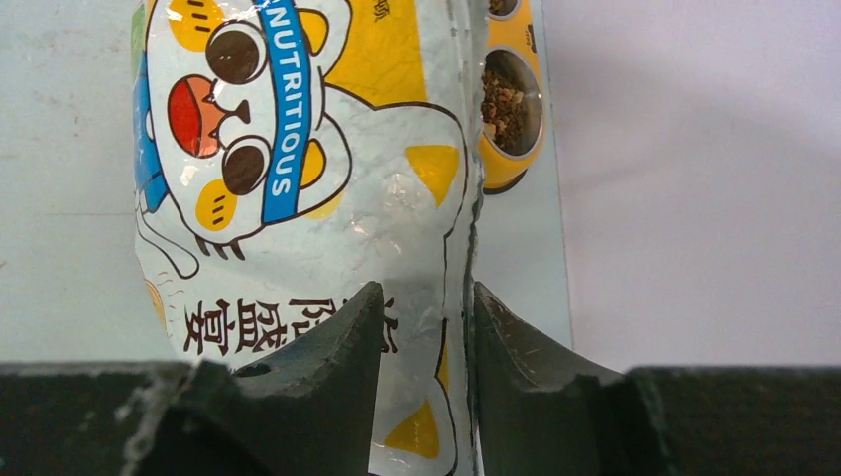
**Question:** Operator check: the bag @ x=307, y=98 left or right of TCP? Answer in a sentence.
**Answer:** For alignment with the bag @ x=307, y=98, the direction of travel is left.

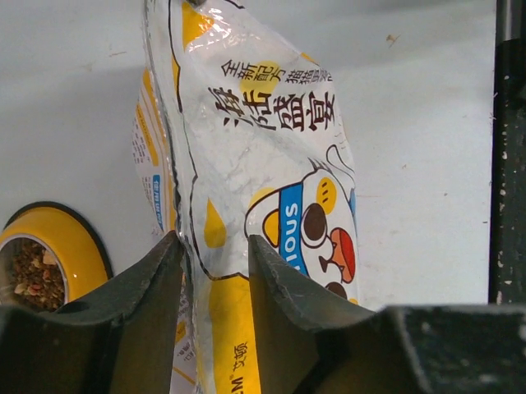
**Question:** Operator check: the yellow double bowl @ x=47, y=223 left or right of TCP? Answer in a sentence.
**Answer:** For alignment with the yellow double bowl @ x=47, y=223, the direction of travel is left.

